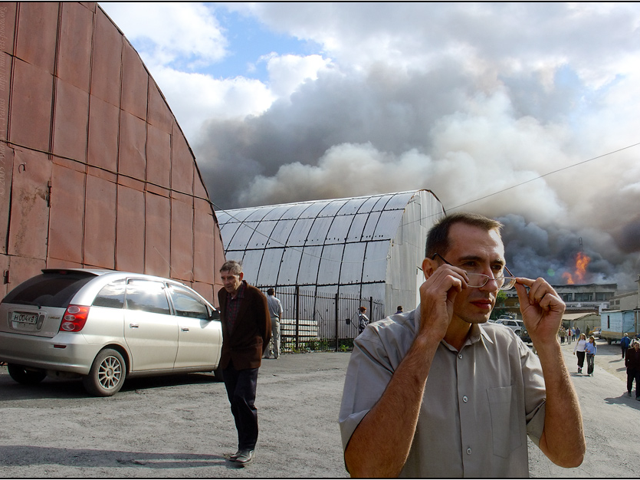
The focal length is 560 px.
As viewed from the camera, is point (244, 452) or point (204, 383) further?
point (204, 383)

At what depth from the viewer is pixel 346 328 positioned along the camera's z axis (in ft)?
80.2

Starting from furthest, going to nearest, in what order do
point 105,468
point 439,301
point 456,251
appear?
point 105,468, point 456,251, point 439,301

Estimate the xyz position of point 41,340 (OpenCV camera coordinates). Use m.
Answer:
(-3.59, 1.29, 7.21)

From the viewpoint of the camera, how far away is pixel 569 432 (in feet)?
6.64

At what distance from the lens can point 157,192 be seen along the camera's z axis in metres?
14.2

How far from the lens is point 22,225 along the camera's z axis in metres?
10.5

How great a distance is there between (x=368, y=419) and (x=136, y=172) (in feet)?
42.2

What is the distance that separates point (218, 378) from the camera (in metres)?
9.82

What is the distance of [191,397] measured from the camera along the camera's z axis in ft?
26.0

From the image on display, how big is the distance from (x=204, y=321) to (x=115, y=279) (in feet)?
6.10

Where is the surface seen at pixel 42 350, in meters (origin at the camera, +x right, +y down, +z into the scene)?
(-3.56, 1.41, 7.17)

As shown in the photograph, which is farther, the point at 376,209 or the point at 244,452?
the point at 376,209

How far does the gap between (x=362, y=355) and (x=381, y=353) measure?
0.22ft

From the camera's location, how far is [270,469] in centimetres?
475

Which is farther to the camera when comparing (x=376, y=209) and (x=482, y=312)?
(x=376, y=209)

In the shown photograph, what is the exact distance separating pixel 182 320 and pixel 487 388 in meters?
7.45

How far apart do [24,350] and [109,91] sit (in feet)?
24.5

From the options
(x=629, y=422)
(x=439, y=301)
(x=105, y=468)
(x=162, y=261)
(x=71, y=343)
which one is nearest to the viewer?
(x=439, y=301)

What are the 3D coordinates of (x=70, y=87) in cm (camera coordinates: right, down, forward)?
(-528, -323, 1181)

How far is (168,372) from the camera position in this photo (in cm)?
862

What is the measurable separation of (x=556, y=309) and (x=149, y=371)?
728 centimetres

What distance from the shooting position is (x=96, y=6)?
12.7 m
